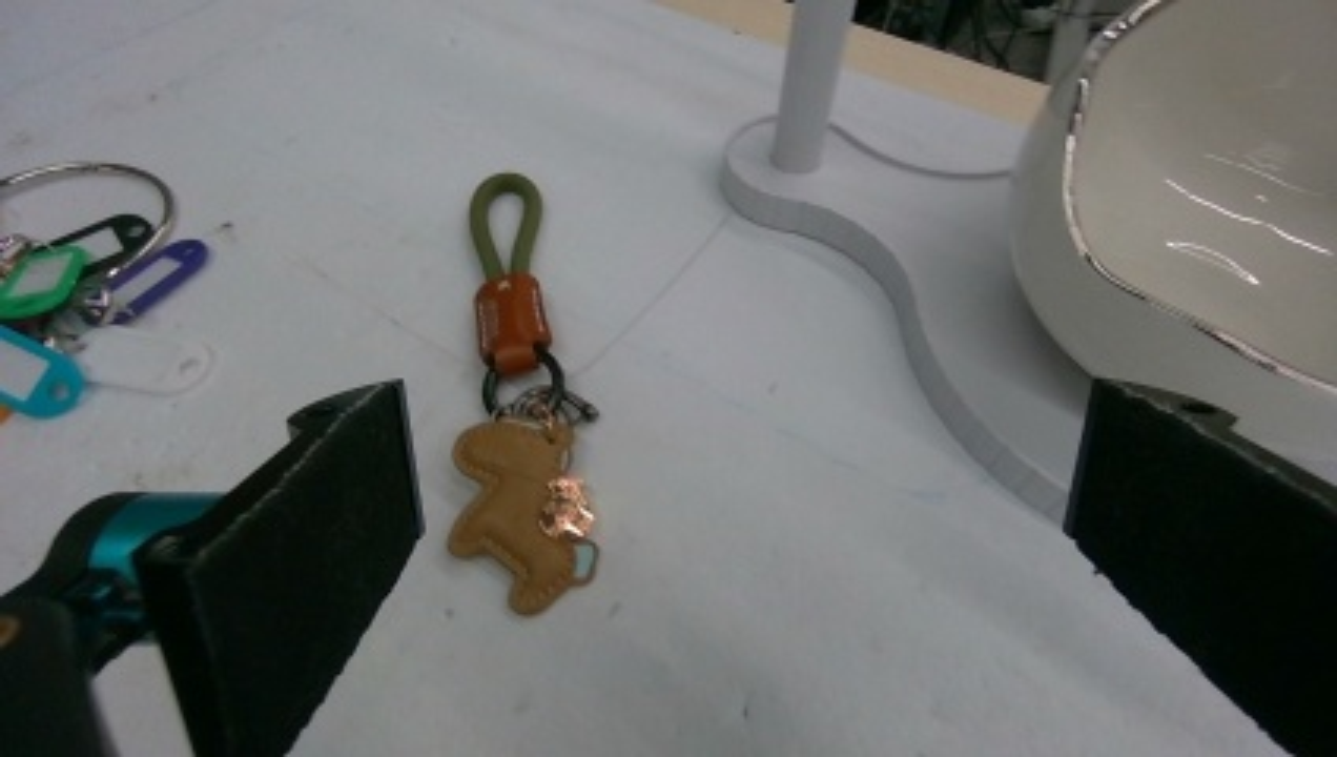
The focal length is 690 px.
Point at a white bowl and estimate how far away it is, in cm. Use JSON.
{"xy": [1199, 187], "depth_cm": 21.6}
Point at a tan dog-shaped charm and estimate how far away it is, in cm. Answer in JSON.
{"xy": [515, 474], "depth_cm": 19.9}
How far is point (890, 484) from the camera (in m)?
0.208
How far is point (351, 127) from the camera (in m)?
0.312
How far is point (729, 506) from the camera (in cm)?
20.4
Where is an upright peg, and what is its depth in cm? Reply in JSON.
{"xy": [821, 111], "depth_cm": 25.5}
